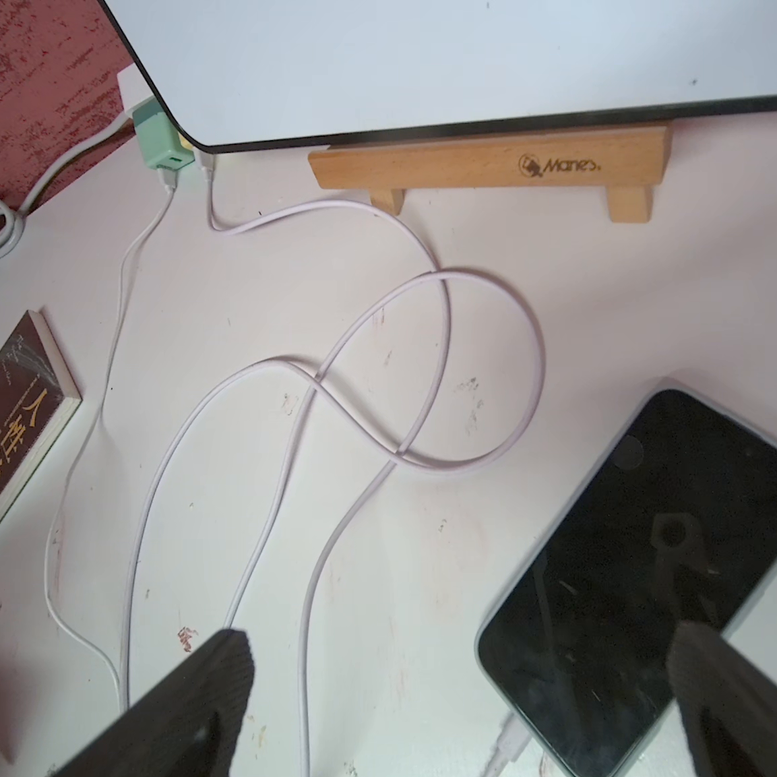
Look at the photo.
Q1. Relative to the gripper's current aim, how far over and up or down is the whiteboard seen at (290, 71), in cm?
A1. left by 9.4; up by 12.7

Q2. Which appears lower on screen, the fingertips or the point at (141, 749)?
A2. the point at (141, 749)

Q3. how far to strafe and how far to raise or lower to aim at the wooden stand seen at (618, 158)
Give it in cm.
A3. right by 6.7; up by 8.7

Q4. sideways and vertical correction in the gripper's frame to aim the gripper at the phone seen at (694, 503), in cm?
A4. right by 9.7; down by 3.2

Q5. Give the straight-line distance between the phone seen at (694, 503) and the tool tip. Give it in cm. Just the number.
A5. 13.5

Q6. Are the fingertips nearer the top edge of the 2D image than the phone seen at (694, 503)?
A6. no

